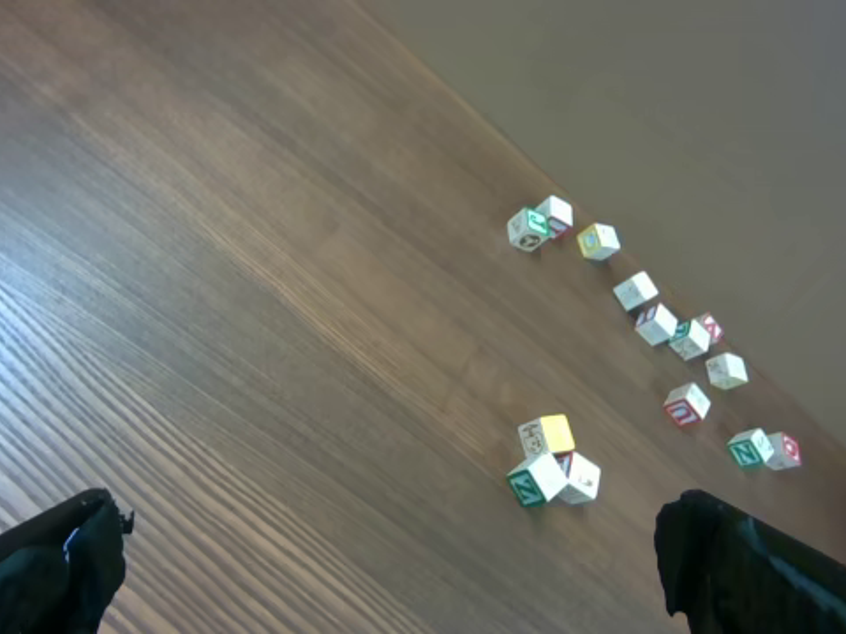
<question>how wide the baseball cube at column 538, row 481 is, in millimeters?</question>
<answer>The baseball cube at column 538, row 481: about 40 mm.</answer>
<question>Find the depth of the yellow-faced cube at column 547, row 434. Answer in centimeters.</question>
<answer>I'd estimate 46.5 cm.</answer>
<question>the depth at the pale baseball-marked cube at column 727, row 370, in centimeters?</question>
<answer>64.6 cm.</answer>
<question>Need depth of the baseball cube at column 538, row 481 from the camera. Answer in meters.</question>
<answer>Looks like 0.441 m.</answer>
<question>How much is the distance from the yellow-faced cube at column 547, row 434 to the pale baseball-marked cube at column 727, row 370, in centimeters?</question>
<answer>Around 31.3 cm, point to point.</answer>
